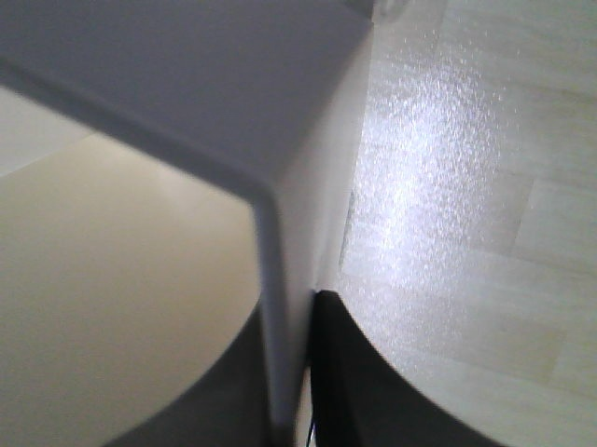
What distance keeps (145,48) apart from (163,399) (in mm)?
147

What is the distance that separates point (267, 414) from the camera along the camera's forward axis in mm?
66

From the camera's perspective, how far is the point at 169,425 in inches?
2.47

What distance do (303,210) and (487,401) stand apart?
31.84 inches

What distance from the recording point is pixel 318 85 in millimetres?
72

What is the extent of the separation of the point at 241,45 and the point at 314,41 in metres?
0.03

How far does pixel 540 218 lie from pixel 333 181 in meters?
0.67

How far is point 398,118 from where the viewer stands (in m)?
0.69

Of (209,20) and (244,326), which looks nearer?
(209,20)

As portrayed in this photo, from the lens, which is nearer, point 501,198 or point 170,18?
point 170,18

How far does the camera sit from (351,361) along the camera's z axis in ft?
0.27

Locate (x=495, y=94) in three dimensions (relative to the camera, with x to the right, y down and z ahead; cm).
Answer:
(28.0, -16.2, 66.2)

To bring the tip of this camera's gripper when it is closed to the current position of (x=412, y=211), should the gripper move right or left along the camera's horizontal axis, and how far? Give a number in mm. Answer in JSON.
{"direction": "right", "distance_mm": 175}

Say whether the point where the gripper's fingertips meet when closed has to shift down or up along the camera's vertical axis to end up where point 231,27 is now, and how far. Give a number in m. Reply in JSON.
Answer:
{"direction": "up", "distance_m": 0.058}

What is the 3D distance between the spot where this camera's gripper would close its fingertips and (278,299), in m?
0.02

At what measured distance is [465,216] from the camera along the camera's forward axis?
2.294 ft

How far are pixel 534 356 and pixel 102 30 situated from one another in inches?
31.88

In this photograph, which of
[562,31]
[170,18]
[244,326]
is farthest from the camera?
[562,31]

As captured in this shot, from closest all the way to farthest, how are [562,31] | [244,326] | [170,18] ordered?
[170,18] < [244,326] < [562,31]

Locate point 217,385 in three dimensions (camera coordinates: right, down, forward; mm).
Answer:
(-13, 29, 75)

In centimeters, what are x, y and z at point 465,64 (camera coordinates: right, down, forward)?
(23.6, -20.5, 66.1)

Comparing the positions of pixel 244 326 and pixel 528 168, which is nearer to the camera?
pixel 244 326

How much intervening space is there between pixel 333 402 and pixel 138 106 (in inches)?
1.99

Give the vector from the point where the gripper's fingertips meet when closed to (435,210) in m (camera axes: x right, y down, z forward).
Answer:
(0.208, -0.026, 0.586)

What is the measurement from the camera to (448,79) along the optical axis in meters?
0.67

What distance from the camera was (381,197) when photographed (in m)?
0.72

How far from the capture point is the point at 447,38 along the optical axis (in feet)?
2.16
